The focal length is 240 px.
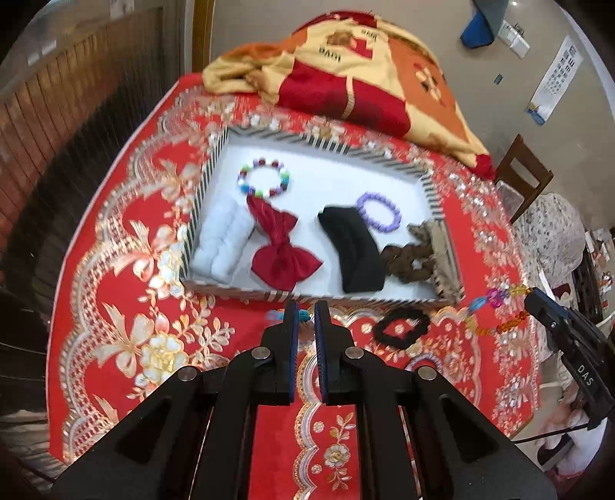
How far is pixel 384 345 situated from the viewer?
241mm

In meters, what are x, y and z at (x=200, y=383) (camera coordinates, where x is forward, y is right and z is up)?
(0.063, -0.034, -0.042)

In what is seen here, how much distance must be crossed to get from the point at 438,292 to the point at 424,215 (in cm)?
15.9

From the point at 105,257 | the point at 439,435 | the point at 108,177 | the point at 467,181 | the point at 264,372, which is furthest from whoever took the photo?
the point at 467,181

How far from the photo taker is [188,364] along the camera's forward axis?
0.613 ft

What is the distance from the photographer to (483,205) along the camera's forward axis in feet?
1.458

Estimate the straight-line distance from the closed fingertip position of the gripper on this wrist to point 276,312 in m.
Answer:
0.104

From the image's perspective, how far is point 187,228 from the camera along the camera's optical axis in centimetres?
20.3

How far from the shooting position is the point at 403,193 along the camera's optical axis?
0.359m

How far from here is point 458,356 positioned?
0.848 feet

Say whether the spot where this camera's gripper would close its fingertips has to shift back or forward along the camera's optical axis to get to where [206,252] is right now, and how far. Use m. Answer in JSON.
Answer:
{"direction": "forward", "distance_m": 0.071}

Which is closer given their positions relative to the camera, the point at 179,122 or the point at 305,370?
the point at 305,370

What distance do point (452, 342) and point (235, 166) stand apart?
38.4 cm

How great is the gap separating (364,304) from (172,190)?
0.268 m

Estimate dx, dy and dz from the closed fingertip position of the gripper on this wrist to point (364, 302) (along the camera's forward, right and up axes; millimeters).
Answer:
(99, 60, -16)

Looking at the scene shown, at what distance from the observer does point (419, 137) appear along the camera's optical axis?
432mm

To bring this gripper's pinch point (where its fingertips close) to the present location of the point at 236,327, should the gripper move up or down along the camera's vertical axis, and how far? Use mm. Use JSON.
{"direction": "down", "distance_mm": 38}

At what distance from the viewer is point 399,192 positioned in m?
0.357

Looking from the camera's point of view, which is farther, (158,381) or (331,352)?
(158,381)

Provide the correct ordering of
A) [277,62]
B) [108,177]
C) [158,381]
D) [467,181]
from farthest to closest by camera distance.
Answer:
1. [467,181]
2. [277,62]
3. [108,177]
4. [158,381]

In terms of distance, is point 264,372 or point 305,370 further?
point 305,370

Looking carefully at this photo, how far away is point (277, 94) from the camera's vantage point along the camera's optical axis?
0.369 meters

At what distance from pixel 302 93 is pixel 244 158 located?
192 millimetres

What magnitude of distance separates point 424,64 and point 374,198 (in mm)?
574

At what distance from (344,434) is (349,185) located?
318 millimetres

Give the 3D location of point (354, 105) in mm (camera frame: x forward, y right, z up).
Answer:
(381, 96, 278)

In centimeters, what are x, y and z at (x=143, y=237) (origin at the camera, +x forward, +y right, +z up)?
(22.6, -18.4, 1.6)
